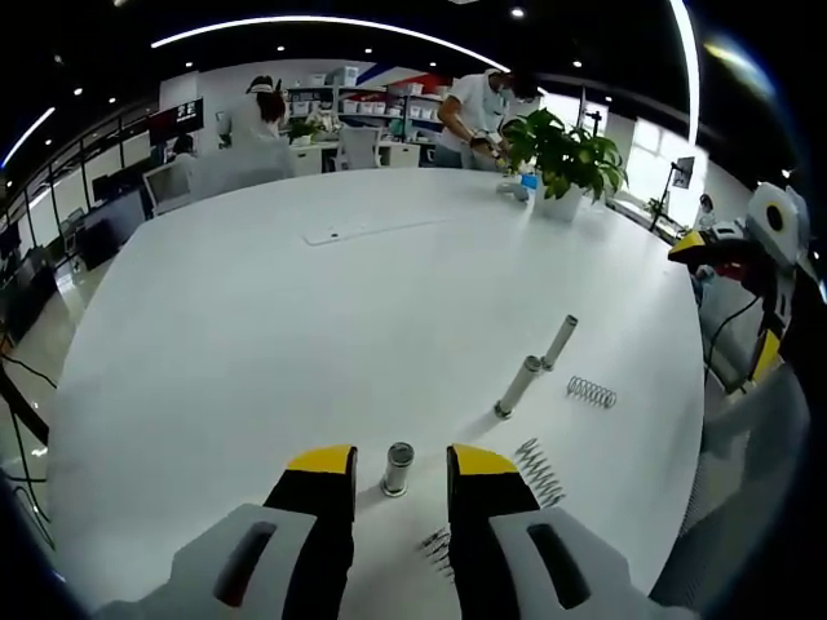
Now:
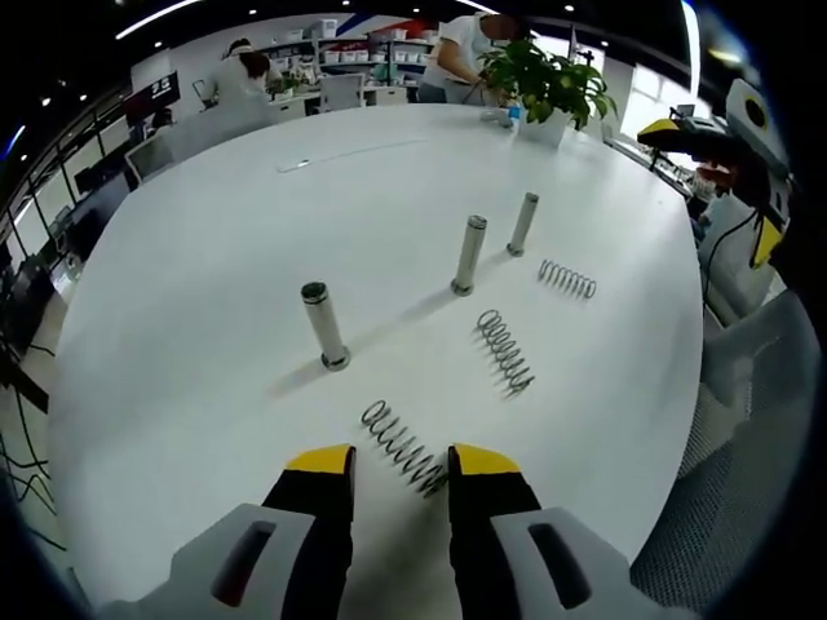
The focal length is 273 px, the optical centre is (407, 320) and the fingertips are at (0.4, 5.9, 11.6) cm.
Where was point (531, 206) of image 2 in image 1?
[570, 328]
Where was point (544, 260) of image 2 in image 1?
[573, 376]
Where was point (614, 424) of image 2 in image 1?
[623, 518]
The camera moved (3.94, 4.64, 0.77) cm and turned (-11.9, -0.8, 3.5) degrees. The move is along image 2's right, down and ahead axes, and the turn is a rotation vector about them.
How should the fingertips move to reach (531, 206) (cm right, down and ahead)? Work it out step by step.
Same point in image 1: (570, 328)
Lens distortion: too large to triangulate
Depth ≈ 18.6 cm
Right of the camera ≈ 9.8 cm
Down from the camera ≈ -9.1 cm
From the fingertips = (right, down, depth) - fingertips = (9.8, -9.1, 18.6) - (0.4, 5.9, 11.6) = (9.4, -15.0, 7.0) cm
Would the fingertips close on that exact spot? no
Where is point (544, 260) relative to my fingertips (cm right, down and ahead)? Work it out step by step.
Same point in image 1: (573, 376)
Lens distortion: too large to triangulate
Depth ≈ 20.6 cm
Right of the camera ≈ 11.6 cm
Down from the camera ≈ -5.1 cm
From the fingertips = (right, down, depth) - fingertips = (11.6, -5.1, 20.6) - (0.4, 5.9, 11.6) = (11.2, -11.0, 9.0) cm
Would the fingertips close on that exact spot? no
